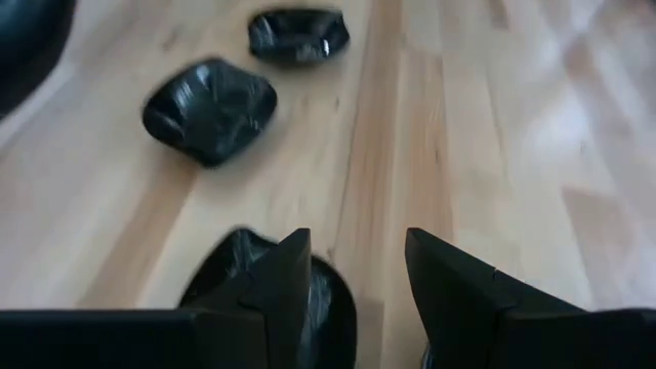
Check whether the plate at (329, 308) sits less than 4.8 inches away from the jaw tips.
Yes.
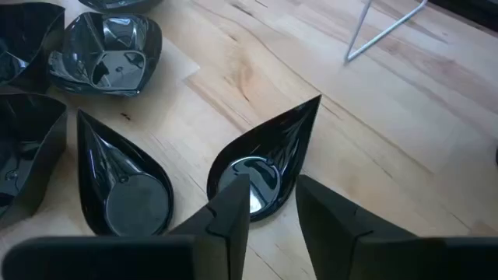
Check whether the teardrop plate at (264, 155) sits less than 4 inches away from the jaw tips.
Yes.
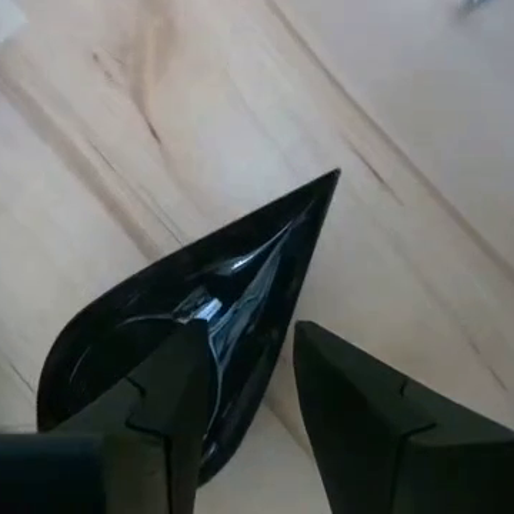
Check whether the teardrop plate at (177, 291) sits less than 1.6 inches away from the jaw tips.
Yes.
